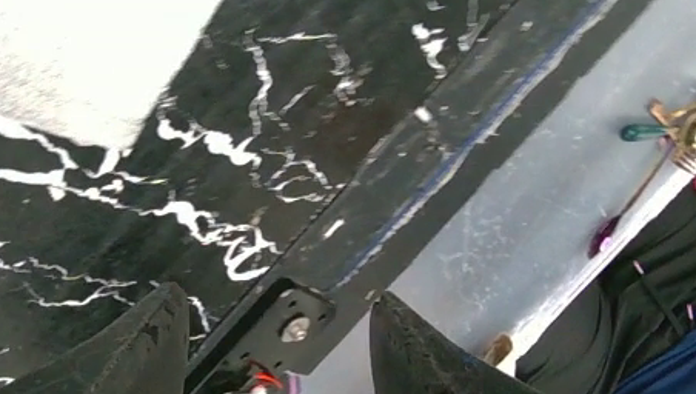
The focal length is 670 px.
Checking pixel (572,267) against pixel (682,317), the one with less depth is pixel (572,267).
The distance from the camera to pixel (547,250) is 64.7 centimeters.
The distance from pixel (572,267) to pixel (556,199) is 20.5 centimeters.
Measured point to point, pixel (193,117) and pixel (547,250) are 47.6 centimeters apart.
